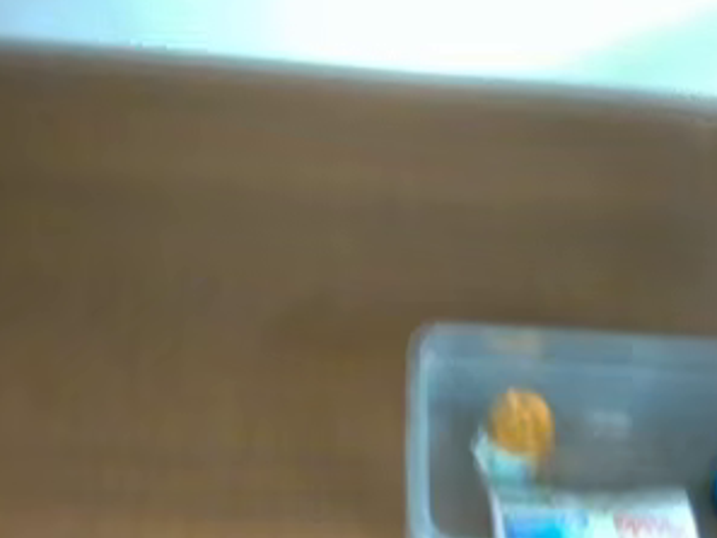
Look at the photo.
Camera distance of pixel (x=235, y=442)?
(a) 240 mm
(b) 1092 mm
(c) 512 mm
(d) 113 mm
c

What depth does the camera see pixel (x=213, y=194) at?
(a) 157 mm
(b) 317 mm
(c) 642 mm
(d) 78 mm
c

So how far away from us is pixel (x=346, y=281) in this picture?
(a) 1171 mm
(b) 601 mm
b

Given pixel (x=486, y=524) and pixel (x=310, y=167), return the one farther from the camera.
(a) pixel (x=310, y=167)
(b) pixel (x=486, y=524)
a

